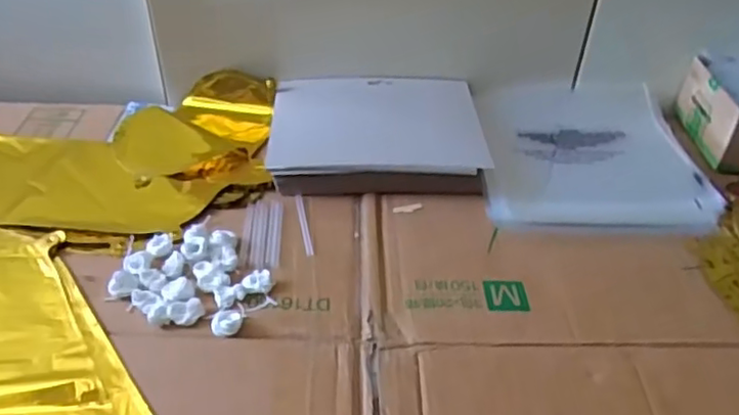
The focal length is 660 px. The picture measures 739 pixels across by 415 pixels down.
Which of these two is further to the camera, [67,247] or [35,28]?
[35,28]

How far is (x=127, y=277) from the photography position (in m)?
0.51

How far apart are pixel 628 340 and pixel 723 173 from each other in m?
0.28

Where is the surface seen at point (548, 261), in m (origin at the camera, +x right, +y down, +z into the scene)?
(0.152, 0.046, 0.559)

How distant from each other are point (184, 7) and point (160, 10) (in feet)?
0.09

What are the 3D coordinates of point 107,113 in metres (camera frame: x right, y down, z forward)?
(-0.285, -0.102, 0.715)

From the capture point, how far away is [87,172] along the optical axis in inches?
24.76

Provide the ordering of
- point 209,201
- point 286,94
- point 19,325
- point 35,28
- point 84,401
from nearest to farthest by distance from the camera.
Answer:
point 84,401
point 19,325
point 209,201
point 286,94
point 35,28

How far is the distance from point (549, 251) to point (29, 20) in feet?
2.66

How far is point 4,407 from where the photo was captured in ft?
1.40

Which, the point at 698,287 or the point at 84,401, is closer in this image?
the point at 84,401

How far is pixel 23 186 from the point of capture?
2.007ft

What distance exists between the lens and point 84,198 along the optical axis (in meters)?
0.60

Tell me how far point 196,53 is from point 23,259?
1.011 feet

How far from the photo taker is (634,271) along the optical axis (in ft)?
1.84

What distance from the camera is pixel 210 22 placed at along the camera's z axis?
73.2cm

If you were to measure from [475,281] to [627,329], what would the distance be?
12.2 cm

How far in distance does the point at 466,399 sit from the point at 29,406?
28.9 centimetres

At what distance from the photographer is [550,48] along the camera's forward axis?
0.73 meters

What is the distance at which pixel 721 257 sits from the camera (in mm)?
579

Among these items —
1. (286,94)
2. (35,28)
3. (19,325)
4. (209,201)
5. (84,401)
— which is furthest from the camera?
(35,28)

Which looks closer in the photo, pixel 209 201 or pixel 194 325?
pixel 194 325

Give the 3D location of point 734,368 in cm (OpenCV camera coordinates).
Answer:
(26.8, 11.8, 48.2)
